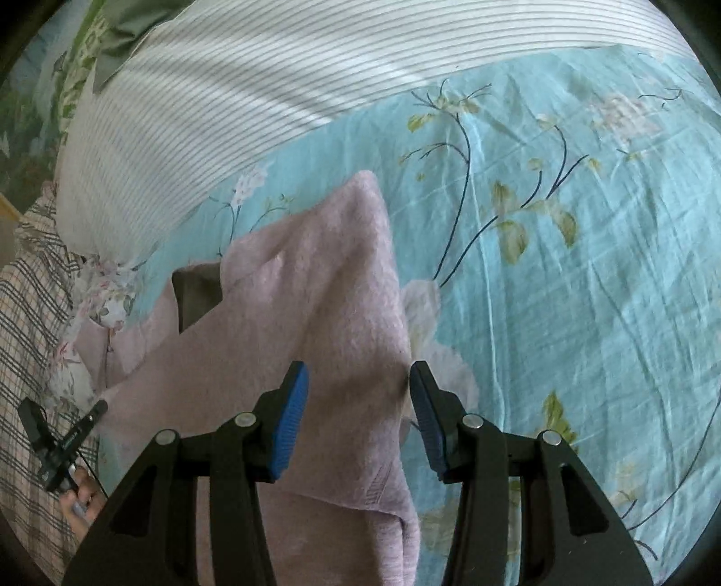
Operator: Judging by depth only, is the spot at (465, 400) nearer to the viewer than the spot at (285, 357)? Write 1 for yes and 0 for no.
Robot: 1
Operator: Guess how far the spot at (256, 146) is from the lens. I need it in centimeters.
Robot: The camera is 32.2 centimetres from the spot at (256, 146).
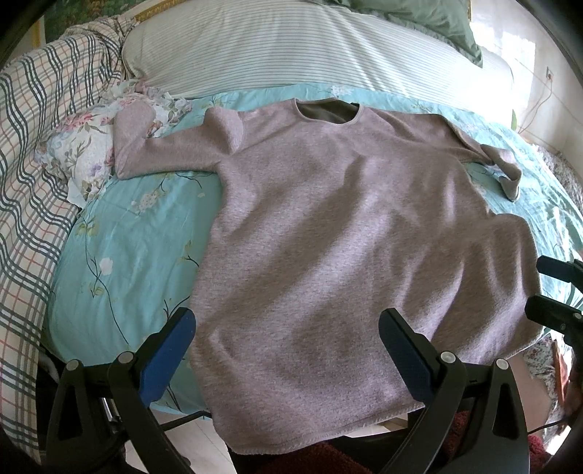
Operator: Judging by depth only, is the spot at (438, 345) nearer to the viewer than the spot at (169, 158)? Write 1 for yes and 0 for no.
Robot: 1
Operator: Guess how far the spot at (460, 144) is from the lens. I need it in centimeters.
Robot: The camera is 37.7 centimetres from the spot at (460, 144).
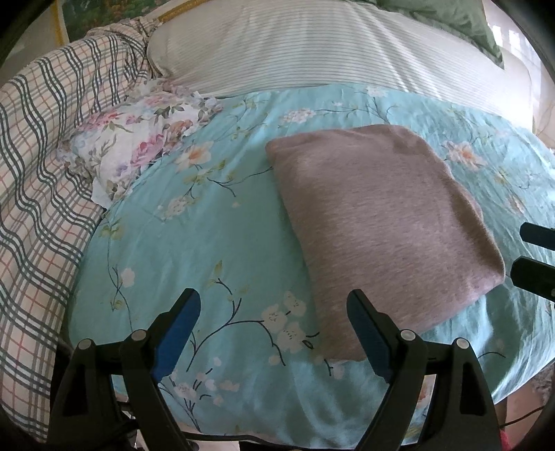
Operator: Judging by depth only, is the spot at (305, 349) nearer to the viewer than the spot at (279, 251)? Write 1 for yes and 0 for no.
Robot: 1
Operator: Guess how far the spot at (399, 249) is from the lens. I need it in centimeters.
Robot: The camera is 17.2 centimetres from the spot at (399, 249).
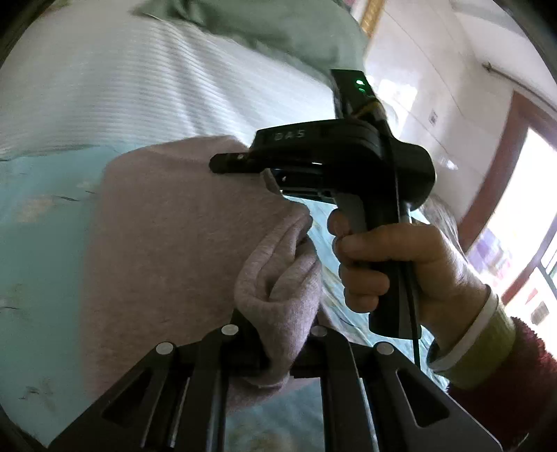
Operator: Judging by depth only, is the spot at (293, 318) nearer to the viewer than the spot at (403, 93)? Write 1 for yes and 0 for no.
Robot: 1
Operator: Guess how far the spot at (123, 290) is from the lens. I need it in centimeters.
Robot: The camera is 12.8 centimetres from the spot at (123, 290).
